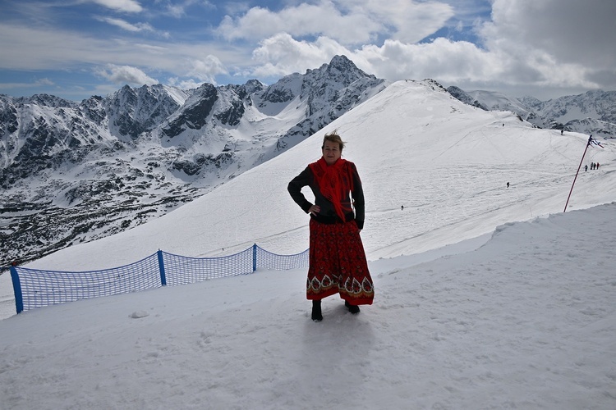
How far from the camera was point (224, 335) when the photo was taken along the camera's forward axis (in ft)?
13.0

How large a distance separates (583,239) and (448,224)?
18073 millimetres

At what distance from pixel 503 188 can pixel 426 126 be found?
29790 millimetres

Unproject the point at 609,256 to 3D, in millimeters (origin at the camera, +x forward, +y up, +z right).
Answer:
(5238, -809, 4755)

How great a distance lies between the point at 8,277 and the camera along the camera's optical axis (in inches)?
1364

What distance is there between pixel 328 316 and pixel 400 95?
82958 mm

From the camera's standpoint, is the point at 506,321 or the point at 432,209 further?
the point at 432,209

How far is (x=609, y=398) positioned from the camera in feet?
8.26

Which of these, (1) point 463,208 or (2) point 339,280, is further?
(1) point 463,208

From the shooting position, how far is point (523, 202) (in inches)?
954

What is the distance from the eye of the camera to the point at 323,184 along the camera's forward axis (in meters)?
4.18

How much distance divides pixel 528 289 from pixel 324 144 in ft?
10.9

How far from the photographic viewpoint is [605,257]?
522 cm

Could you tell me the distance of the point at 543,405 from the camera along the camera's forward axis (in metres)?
2.52

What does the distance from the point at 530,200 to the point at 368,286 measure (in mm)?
25233

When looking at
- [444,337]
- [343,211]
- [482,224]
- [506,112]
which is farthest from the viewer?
[506,112]

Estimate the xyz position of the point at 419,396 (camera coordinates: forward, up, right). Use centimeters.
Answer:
(280, -161, 94)

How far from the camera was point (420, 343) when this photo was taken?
3.52 metres

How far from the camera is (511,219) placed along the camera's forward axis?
20203 mm

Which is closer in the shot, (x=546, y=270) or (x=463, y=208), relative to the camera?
(x=546, y=270)

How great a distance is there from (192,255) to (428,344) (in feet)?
104

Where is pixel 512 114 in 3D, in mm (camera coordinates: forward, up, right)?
(54156, 14782, 33244)

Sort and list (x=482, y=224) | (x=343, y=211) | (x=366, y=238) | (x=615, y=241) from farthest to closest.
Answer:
1. (x=366, y=238)
2. (x=482, y=224)
3. (x=615, y=241)
4. (x=343, y=211)
